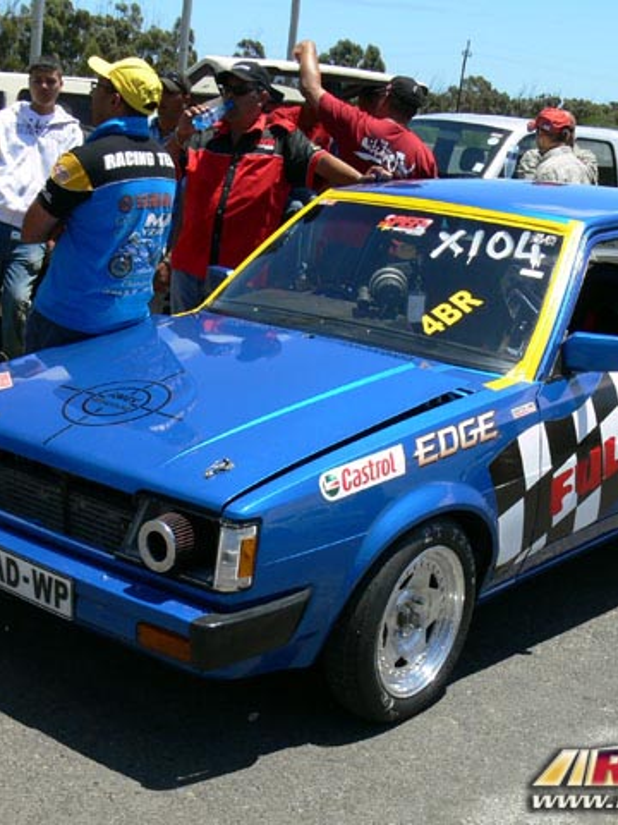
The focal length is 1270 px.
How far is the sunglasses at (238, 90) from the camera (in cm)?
516.0
